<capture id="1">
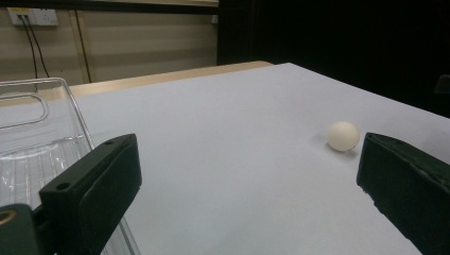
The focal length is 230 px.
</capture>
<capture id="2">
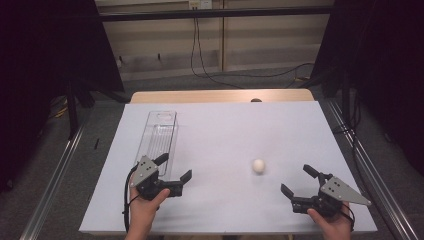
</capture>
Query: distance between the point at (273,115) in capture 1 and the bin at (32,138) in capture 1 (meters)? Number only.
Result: 0.320
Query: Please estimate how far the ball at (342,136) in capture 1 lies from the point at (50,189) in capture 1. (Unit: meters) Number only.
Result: 0.301
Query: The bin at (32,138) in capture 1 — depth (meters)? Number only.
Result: 0.251
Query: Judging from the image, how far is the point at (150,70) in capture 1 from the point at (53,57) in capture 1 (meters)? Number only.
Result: 0.543
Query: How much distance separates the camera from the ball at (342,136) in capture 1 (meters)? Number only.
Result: 0.288
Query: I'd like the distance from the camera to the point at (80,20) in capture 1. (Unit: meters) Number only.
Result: 1.230
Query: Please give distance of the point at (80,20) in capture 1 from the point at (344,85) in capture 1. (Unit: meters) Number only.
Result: 1.352
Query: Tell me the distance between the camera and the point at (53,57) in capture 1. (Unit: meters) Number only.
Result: 1.231
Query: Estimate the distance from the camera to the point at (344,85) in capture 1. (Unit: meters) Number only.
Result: 0.545
